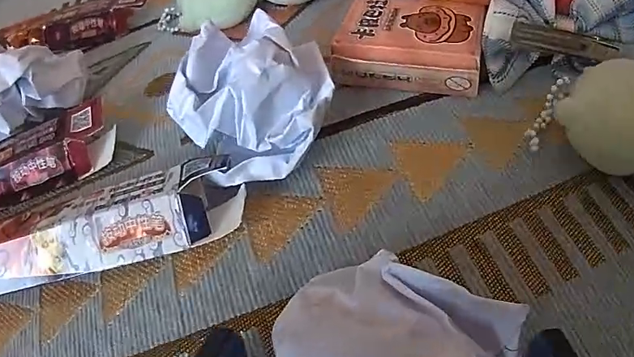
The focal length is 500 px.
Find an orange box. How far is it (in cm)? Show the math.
Location: (405, 43)
Opposite edges: (332, 37), (481, 51)
Apparent span = sqrt((481 - 332)^2 + (51 - 37)^2) = 150 px
True span ≈ 5.5 cm
Distance from the camera = focal length * true span / apparent span = 500 * 5.5 / 150 = 18.3 cm
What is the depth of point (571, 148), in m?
0.167
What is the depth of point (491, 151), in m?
0.167
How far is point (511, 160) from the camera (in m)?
0.164
